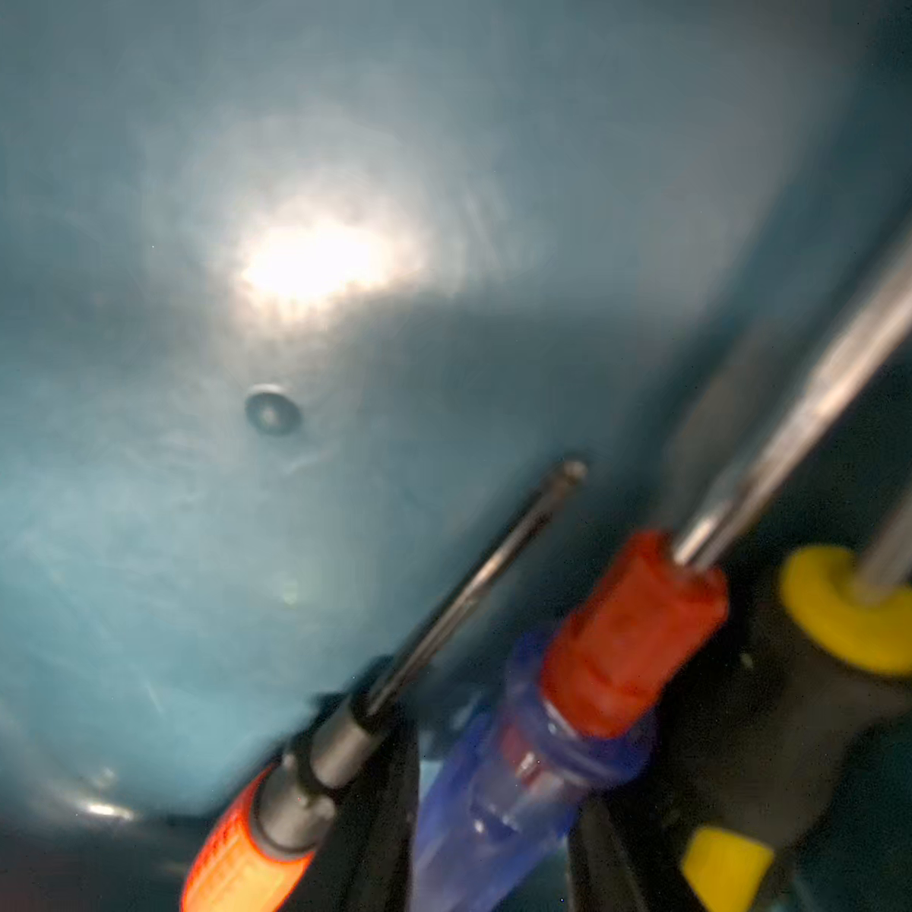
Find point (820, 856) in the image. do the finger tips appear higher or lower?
Higher.
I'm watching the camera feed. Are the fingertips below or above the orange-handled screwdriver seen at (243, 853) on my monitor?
Above.
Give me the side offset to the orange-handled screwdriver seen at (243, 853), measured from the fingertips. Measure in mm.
46 millimeters to the left.
